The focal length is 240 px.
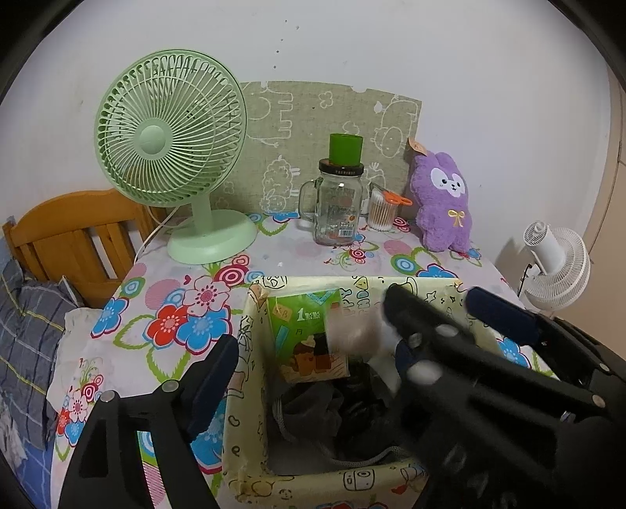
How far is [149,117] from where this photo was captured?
17.4cm

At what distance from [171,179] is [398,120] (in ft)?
1.411

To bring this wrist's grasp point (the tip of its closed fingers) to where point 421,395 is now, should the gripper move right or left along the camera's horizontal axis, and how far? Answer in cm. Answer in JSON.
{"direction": "right", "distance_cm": 2.5}

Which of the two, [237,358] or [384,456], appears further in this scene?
[384,456]

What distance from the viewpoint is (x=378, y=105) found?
38.1cm

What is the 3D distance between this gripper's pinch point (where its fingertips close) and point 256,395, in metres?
0.059

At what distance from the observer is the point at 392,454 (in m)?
0.128

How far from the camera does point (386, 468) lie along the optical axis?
8.8 cm

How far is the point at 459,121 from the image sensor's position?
1.290 feet

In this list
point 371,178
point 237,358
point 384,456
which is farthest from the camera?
point 371,178

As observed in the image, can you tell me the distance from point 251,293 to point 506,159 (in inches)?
27.75

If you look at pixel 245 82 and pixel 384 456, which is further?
pixel 245 82

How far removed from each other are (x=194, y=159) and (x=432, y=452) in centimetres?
30.6

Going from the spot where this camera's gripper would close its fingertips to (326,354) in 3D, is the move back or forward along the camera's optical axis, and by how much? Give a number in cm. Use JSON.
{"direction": "forward", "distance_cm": 3.9}

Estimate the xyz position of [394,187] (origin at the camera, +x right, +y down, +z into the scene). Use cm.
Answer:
(17.8, -19.3, 49.9)

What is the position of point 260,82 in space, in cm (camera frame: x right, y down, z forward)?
(-10.2, -35.7, 33.6)

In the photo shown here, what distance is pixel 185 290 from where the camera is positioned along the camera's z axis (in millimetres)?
306

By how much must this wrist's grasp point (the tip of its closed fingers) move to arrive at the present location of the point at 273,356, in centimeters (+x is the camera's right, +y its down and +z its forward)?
(-3.4, 3.3, 5.6)

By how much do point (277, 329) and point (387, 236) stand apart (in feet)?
1.152

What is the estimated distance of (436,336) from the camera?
2.72 inches

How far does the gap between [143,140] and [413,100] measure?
1.579 feet

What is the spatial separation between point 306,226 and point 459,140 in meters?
0.415

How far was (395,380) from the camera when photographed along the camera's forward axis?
0.172m

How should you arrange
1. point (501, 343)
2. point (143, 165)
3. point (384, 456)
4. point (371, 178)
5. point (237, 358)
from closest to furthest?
point (237, 358) < point (384, 456) < point (143, 165) < point (501, 343) < point (371, 178)

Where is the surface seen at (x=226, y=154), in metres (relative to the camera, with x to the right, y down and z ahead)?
(-0.107, -0.144, 0.252)

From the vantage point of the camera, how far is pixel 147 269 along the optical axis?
1.099ft

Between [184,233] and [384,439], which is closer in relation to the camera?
[384,439]
